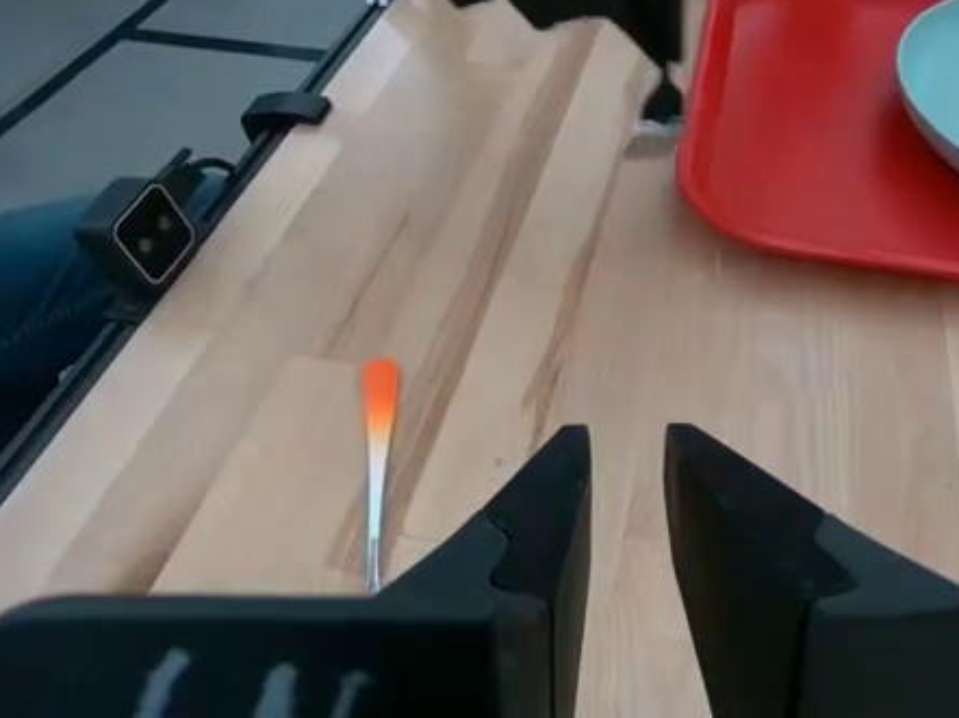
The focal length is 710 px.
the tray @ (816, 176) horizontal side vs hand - right
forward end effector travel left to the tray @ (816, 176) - 0.33 m
